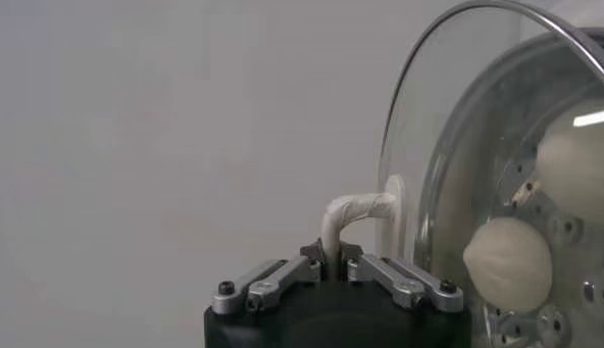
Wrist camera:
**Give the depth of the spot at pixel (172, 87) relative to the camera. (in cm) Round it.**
The z-distance from the camera to the spot at pixel (172, 87) is 53cm.

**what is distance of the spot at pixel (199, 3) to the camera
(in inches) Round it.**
Along the camera's viewing axis, the spot at pixel (199, 3) is 21in out.

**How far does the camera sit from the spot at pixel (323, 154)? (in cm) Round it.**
From where the picture was taken, the spot at pixel (323, 154) is about 52cm away.

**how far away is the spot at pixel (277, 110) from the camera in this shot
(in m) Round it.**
Along the camera's viewing axis, the spot at pixel (277, 110) is 0.53m out.

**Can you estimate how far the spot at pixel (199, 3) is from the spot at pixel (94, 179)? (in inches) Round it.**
Between the spot at pixel (94, 179) and the spot at pixel (199, 3), the distance is 13in.

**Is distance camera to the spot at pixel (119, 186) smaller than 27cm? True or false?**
False

